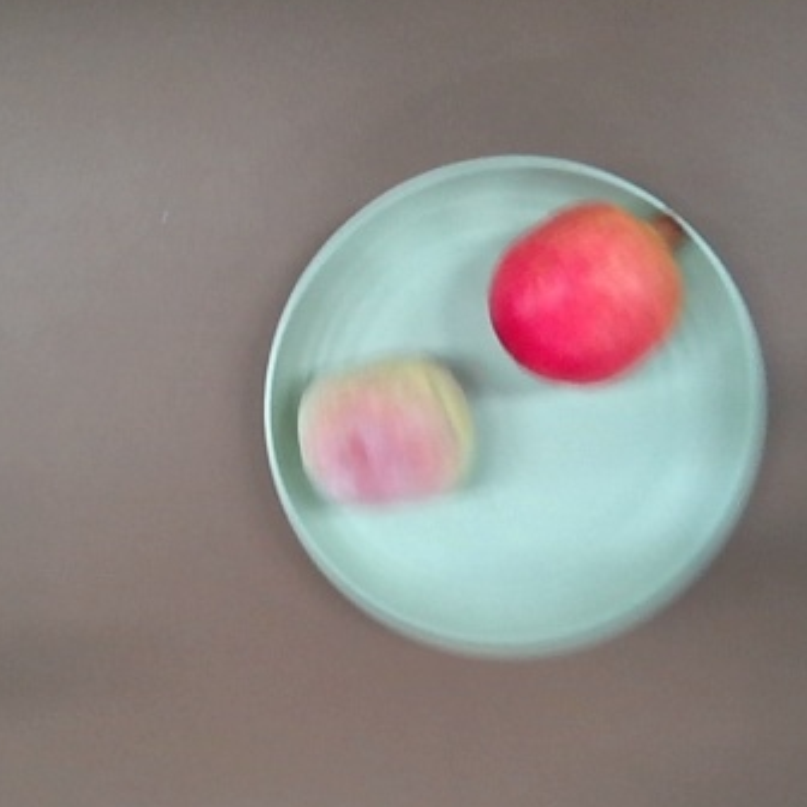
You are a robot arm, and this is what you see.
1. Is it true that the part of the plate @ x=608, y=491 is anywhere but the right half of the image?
No
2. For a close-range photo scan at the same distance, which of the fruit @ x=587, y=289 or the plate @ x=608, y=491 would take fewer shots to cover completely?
The fruit
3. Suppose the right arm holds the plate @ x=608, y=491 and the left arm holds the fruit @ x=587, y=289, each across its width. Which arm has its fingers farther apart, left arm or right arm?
Right arm
